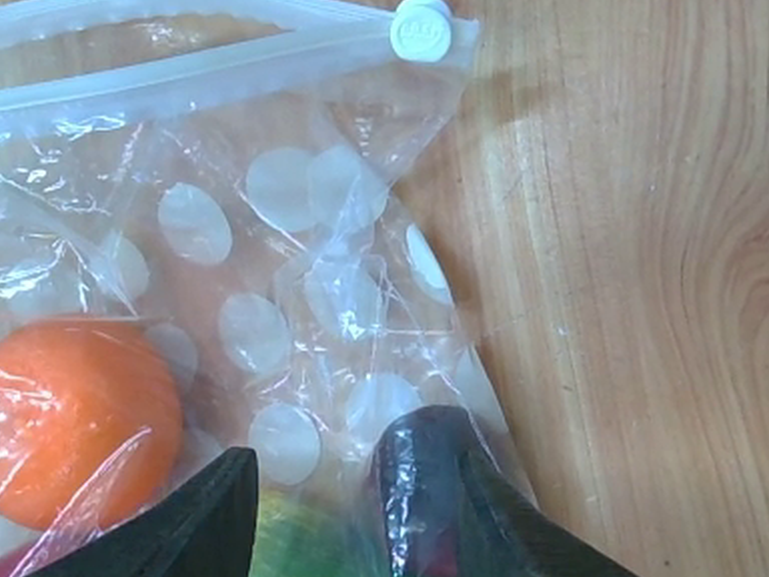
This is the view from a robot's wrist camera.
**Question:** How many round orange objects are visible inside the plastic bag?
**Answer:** One round orange object

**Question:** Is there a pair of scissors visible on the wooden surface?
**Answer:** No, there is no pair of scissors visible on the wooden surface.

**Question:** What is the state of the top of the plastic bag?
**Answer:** Open

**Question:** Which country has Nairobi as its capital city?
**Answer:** Nairobi is the capital city of Kenya.

**Question:** Under 40 centimeters from my fingertips to the zip-top bag at 213,235? Reply YES or NO.
**Answer:** YES

